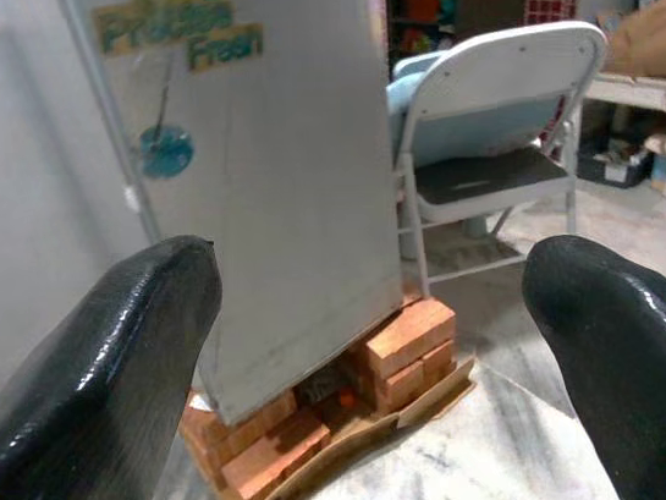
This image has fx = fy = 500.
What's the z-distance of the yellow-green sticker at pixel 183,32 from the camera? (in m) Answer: 0.596 m
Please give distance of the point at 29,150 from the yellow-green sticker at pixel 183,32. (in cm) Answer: 56.4 cm
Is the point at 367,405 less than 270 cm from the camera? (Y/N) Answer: Y
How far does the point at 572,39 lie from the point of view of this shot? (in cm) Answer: 92.2 cm
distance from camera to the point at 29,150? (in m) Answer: 0.975 m
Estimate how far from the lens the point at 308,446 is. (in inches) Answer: 38.6 in
